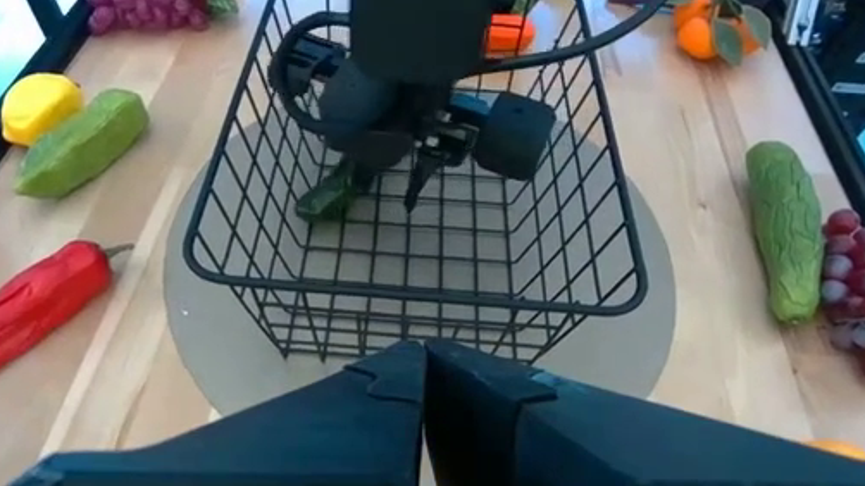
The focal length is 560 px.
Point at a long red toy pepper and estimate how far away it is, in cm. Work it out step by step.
Position in the image: (47, 293)
Endpoints: (6, 283), (46, 335)
Size in the image = sqrt((46 - 6)**2 + (335 - 283)**2) = 66 px
Physical size ~ 4.2 cm
Depth = focal length * physical size / size in the image = 560 * 4.2 / 66 = 35.6 cm
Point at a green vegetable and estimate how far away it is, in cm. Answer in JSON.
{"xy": [786, 211], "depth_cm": 41.0}
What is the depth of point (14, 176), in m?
0.420
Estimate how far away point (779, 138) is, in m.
0.501
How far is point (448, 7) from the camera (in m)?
0.228
